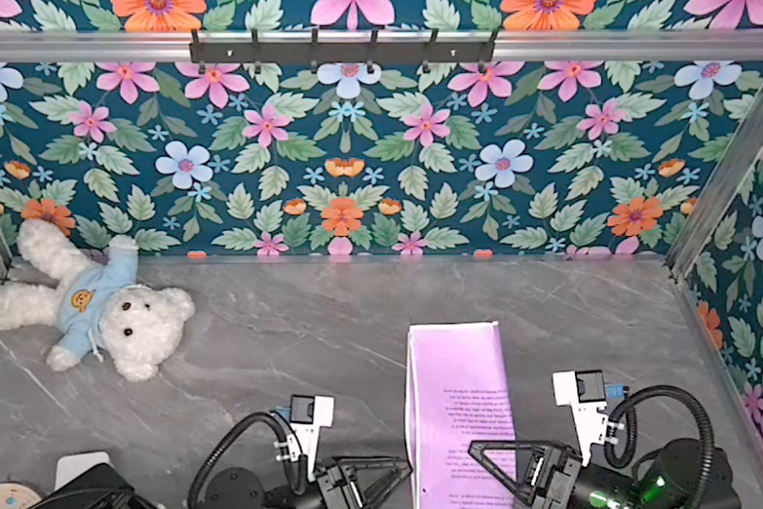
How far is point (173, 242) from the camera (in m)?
1.230
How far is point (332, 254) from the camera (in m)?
1.257
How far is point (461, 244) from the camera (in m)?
1.241
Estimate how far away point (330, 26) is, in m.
0.946
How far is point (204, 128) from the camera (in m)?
1.066
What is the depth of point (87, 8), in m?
0.916
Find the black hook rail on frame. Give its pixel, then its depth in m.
(374, 51), 0.926 m
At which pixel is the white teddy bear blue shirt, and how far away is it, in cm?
(95, 303), 105.3 cm
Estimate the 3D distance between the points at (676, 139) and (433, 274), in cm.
41.8
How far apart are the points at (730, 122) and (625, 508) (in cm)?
70.3
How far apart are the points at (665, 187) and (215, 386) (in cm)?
78.4
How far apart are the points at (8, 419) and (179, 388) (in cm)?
24.9
